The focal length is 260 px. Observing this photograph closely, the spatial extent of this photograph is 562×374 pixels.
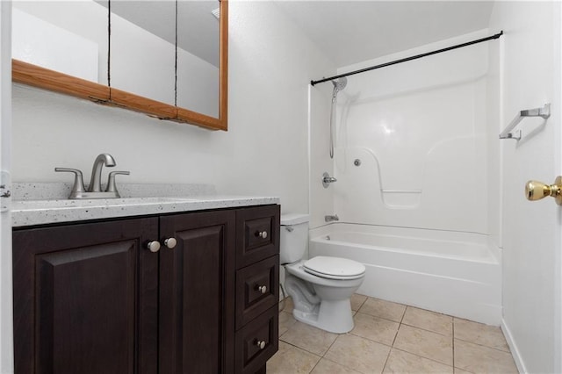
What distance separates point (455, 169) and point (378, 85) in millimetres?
1216

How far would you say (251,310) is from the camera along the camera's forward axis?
3.71 ft

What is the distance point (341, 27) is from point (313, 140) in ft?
3.42

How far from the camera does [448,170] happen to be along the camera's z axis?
2.58m

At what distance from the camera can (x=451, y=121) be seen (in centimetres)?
259

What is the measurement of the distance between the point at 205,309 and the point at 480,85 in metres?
3.00

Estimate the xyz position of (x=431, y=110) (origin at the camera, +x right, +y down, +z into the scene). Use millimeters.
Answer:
(1555, -793, 2691)

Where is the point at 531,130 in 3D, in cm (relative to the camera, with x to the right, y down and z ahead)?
(114, -26, 119)

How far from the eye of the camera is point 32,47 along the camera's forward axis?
90 centimetres

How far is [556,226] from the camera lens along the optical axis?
0.78 meters

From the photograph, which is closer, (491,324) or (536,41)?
(536,41)

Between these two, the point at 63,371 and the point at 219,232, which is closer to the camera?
the point at 63,371

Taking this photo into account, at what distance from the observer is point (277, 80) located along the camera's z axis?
2139mm

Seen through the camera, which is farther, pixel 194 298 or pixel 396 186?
pixel 396 186

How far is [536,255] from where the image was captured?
1092 millimetres

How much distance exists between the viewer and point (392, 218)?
2852 mm

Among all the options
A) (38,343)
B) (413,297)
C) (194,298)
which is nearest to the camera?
(38,343)

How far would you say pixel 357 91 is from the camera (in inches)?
121

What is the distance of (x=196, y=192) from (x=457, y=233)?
8.12 feet

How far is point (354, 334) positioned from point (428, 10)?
255 cm

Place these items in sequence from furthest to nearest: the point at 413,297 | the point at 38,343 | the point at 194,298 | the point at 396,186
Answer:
the point at 396,186, the point at 413,297, the point at 194,298, the point at 38,343

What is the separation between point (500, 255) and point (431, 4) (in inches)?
77.3

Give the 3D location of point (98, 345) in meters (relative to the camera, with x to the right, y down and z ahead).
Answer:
(-0.46, 0.40, 0.65)
